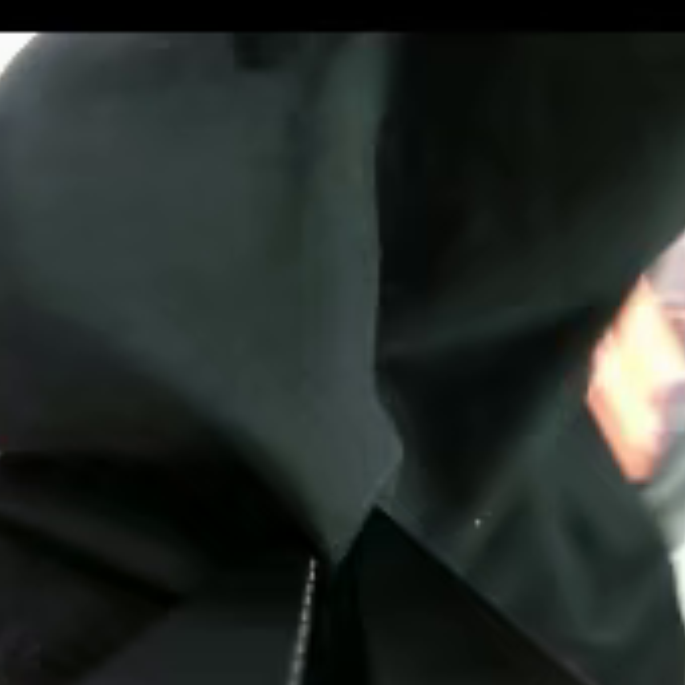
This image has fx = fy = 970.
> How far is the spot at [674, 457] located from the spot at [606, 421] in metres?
Roughly 0.055 m.
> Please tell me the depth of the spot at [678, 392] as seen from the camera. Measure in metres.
Roughly 0.513 m.
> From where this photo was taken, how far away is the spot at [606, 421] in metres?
Roughly 0.481 m.
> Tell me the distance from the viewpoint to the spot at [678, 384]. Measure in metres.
Roughly 0.514 m.
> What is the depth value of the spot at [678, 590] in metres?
Roughly 0.483 m.
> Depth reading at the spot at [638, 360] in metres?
Roughly 0.497 m.
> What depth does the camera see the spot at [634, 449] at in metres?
Roughly 0.491 m.
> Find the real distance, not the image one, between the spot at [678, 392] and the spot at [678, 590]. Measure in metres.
Roughly 0.103 m.
